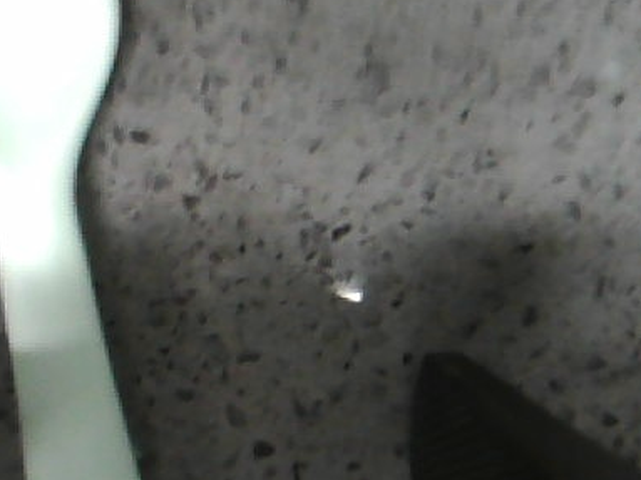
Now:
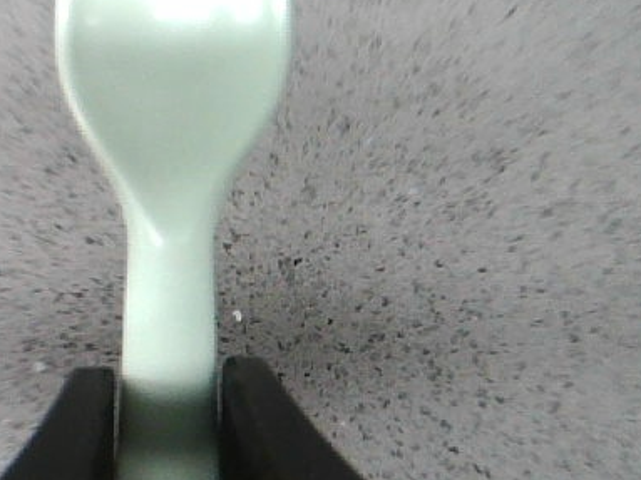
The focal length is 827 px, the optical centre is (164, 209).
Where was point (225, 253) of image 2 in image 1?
[189, 211]
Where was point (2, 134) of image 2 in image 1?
out of view
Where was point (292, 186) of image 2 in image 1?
[336, 63]
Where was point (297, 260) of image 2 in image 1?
[342, 224]
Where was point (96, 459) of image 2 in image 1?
on the gripper
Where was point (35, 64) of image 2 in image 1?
out of view
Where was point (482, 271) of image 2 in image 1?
out of view
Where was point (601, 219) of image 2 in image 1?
out of view
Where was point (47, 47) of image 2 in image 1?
out of view
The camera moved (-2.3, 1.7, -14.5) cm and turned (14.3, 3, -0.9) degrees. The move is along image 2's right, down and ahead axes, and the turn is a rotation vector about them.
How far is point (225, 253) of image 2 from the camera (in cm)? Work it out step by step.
Match in image 1: (189, 211)
Lens distortion: small
With the camera's turn undone = (189, 211) rotated by (-14.3, -3, 0.9) degrees = (144, 422)
Parallax in y = 422 - 253 = 169 px
Pixels from centre = 422 - 209 = 213 px
Depth = (focal length * move down - pixels from centre * move ahead) / parallax = (827 * 1.7 - 213 * (-14.5)) / 169 = (1405.9 - (-3088.5)) / 169 = 4494.4 / 169 = 26.6 cm
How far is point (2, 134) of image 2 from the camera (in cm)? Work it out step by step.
Match in image 1: out of view, so can't triangulate
Depth by eye ≈ 27.5 cm
